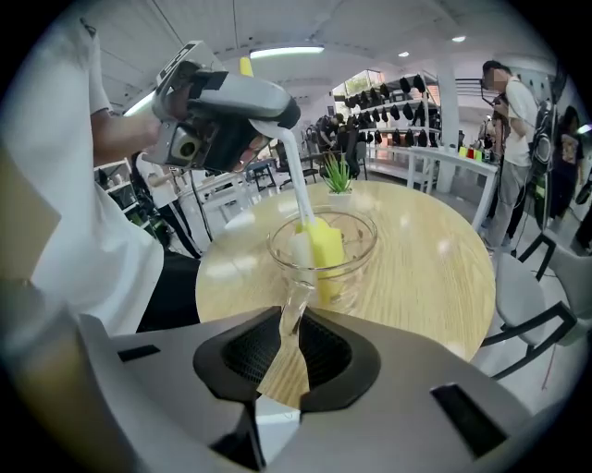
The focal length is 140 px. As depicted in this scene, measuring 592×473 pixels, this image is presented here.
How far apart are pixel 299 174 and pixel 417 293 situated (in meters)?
0.180

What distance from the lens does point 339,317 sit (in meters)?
0.081

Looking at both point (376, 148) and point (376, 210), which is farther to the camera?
point (376, 148)

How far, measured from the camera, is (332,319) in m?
0.079

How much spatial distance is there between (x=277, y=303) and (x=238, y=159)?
6.67 inches

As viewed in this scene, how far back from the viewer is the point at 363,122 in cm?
220.6

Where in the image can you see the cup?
(356, 243)

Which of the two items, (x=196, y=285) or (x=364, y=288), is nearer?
(x=364, y=288)

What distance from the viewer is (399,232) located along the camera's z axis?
0.212 metres

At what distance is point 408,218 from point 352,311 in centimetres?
23.1

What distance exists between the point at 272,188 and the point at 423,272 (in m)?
3.515

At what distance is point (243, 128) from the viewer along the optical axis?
106 mm

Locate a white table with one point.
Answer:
(435, 158)

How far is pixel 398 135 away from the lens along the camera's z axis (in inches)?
68.01

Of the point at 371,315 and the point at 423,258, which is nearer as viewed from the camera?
the point at 371,315

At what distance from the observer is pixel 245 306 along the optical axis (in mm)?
161

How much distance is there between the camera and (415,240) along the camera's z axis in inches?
7.38

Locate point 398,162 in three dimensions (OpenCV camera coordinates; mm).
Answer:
(2363, -1731, 2534)

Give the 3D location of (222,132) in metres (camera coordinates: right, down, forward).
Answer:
(-0.072, -0.106, 0.112)
